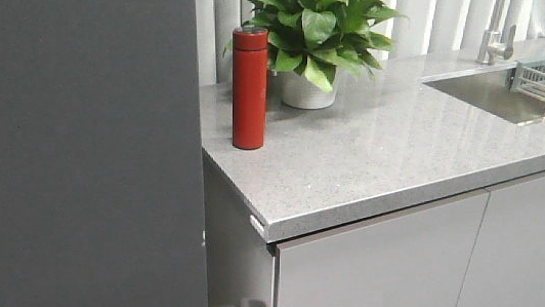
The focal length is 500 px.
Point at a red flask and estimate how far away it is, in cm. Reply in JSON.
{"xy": [251, 87], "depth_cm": 92.1}
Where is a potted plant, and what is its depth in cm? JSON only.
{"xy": [312, 29], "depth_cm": 96.3}
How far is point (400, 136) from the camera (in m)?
1.04
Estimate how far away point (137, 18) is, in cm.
50.8
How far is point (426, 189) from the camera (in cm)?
88.5
